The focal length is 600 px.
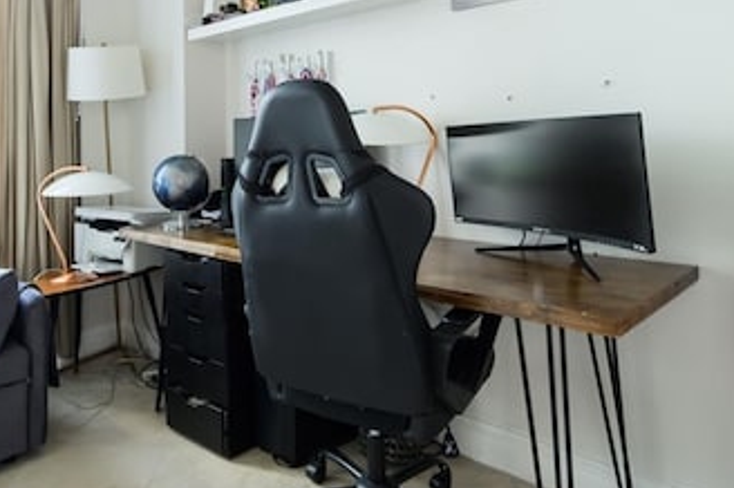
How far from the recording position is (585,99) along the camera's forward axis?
2.02 m

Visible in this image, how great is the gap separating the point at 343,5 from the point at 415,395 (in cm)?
157

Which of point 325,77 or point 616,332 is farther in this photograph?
point 325,77

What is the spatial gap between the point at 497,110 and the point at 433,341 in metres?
1.05

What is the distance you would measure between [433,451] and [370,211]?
1.38 m

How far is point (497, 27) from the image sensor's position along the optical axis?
2.16 m

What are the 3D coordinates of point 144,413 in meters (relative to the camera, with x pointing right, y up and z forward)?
(-1.00, -0.74, 2.59)

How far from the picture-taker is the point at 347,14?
250cm

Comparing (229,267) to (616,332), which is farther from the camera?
(229,267)

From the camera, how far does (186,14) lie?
2.85 m

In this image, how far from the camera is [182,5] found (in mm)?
2843

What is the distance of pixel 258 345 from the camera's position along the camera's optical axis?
1.65 m

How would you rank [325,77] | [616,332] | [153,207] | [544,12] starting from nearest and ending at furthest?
[616,332] < [544,12] < [325,77] < [153,207]

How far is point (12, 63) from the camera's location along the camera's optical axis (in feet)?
8.64

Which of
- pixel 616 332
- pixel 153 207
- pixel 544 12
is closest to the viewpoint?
pixel 616 332

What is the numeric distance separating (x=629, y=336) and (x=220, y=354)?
136cm

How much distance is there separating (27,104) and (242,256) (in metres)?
1.96

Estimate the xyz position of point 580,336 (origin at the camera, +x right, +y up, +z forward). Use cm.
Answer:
(67, -29, 218)

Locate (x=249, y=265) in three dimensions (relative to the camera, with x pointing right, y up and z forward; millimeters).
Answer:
(-319, -53, 1555)

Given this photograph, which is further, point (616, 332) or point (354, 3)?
point (354, 3)

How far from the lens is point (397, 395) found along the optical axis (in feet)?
4.85

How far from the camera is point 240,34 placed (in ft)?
9.36

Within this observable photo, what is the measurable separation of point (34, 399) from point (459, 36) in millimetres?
2071
